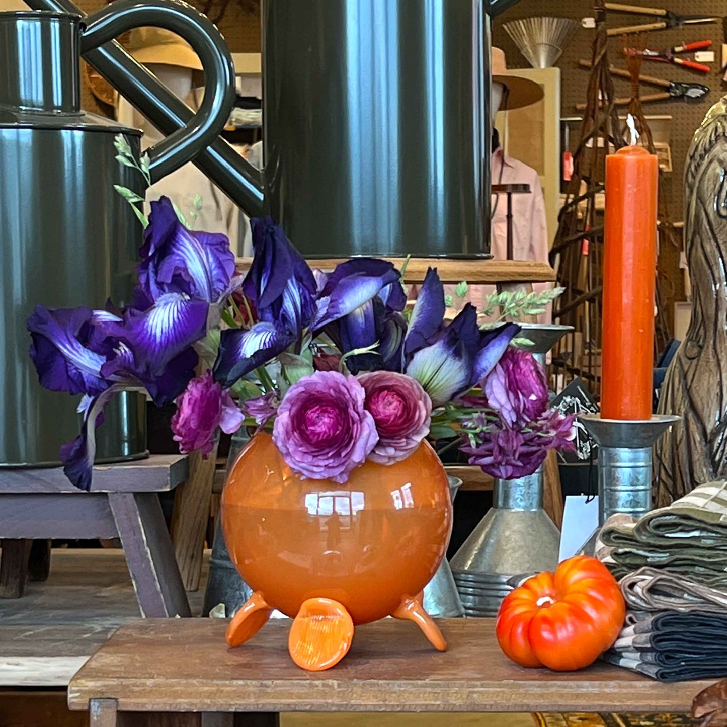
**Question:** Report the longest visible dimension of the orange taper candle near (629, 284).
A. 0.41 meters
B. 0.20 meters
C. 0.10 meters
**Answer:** B

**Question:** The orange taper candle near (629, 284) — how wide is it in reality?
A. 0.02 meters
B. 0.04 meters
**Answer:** B

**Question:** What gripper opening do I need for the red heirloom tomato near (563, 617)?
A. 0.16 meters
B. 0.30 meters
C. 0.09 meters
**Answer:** C

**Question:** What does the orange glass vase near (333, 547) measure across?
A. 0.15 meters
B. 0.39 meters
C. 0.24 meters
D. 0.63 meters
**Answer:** A

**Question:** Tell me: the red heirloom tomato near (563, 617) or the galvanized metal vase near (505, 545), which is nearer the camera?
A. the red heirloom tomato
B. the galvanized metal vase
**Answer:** A

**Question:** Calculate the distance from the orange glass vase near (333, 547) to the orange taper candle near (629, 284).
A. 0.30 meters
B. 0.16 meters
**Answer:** A

